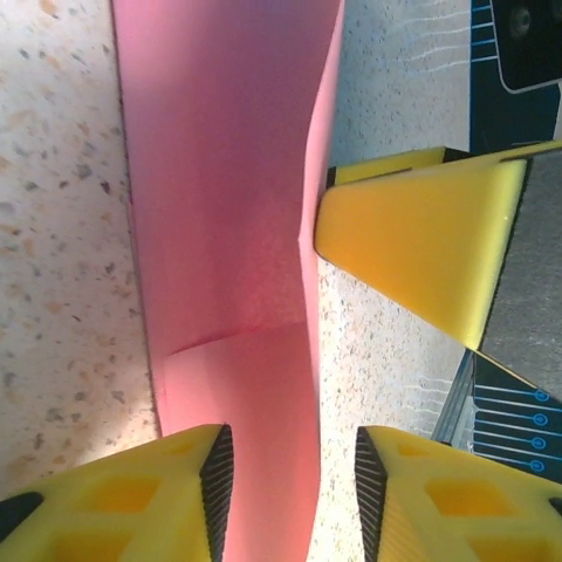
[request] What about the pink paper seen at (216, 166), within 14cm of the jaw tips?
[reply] Yes
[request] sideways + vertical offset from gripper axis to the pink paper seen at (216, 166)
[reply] 2.0cm left, 4.6cm up
